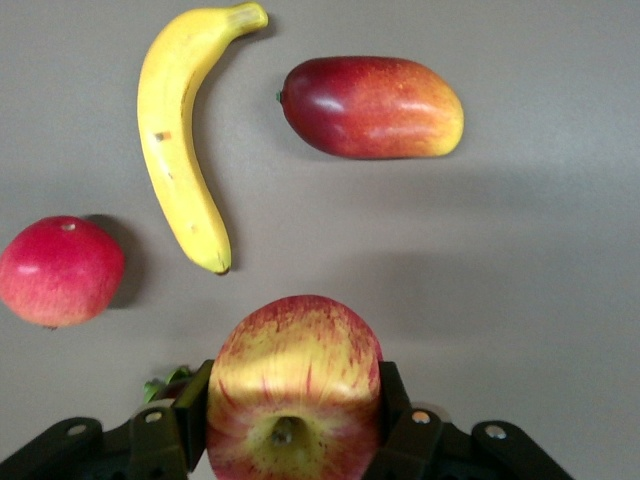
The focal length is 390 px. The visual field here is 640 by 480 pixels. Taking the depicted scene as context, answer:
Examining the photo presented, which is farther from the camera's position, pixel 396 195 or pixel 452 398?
pixel 452 398

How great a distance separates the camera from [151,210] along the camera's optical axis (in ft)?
1.015

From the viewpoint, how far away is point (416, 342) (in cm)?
32.2

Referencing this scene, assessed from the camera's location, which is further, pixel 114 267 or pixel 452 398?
pixel 452 398

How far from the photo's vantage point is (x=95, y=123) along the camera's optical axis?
29.7 centimetres

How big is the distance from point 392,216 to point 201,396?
0.208 m

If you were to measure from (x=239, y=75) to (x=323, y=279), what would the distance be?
0.168 m

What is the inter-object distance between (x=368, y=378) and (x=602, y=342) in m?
0.291

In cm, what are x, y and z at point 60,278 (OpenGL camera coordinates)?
(-17.4, -2.3, -25.5)

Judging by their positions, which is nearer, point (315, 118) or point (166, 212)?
point (315, 118)

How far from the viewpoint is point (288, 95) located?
0.248 meters

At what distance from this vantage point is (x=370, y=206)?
0.302 meters

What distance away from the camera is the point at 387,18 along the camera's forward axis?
0.274 m

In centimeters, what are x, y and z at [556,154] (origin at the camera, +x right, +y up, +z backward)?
(17.5, 6.7, -28.8)

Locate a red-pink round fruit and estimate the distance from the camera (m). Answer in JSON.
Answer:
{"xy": [60, 271], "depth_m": 0.254}

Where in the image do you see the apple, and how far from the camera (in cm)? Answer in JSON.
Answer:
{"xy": [294, 391], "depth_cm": 11.6}

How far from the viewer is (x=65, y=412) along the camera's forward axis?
0.349 meters

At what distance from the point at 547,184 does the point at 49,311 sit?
0.369 meters

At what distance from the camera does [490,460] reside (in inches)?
3.87
